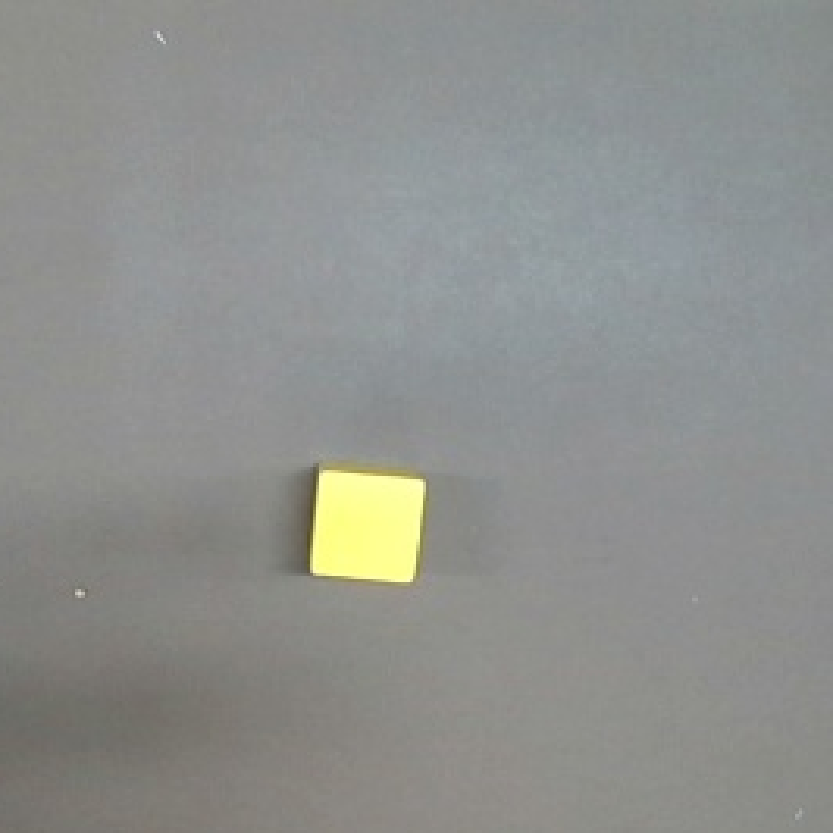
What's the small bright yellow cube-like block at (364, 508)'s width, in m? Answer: 0.051 meters.
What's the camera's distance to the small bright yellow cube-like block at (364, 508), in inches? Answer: 22.2 inches.
